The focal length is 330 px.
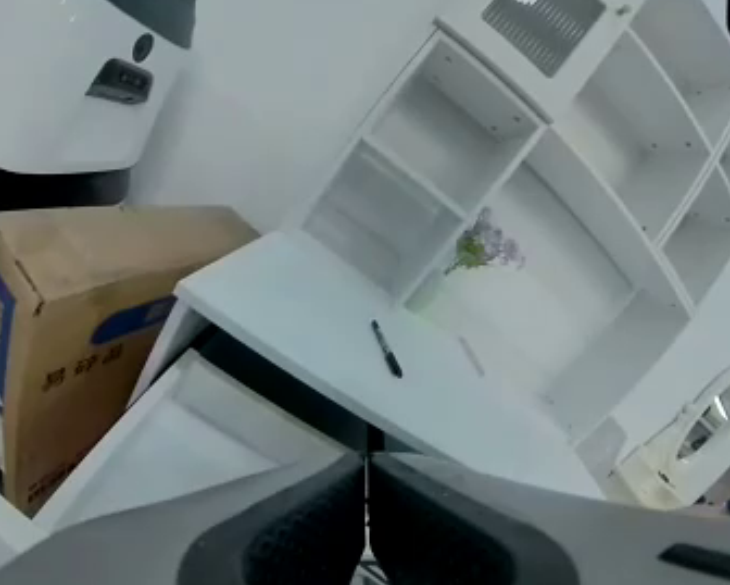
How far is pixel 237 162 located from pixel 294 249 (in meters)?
0.417

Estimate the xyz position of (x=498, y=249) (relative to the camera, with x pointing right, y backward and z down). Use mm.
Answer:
(306, -717, -100)

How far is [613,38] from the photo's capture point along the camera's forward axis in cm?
49.5

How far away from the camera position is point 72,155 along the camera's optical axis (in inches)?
17.51

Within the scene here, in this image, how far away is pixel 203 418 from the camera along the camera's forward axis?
41.7 centimetres

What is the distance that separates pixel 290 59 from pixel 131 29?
465 millimetres

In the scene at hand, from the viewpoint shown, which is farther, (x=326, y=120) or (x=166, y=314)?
(x=326, y=120)

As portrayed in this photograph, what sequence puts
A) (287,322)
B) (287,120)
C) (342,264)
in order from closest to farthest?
1. (287,322)
2. (342,264)
3. (287,120)

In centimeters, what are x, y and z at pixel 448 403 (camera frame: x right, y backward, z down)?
(13.3, -49.7, 17.7)

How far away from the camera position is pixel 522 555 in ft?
0.151

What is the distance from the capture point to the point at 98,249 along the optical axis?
0.358 metres

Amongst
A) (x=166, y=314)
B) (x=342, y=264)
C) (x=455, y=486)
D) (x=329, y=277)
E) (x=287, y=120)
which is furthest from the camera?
(x=287, y=120)

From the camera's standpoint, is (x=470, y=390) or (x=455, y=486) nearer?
(x=455, y=486)

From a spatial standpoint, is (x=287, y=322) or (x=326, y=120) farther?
(x=326, y=120)

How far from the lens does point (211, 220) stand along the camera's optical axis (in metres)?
0.687

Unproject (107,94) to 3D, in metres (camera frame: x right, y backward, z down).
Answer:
(-0.449, -0.437, -0.349)

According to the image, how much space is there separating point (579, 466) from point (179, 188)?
4.428 ft

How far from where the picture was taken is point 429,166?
83.9 centimetres

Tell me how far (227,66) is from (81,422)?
92.1 cm

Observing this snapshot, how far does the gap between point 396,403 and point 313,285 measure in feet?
0.780

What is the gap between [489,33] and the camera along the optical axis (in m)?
0.512

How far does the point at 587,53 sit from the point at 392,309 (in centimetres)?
69.9

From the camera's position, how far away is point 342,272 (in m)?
0.700
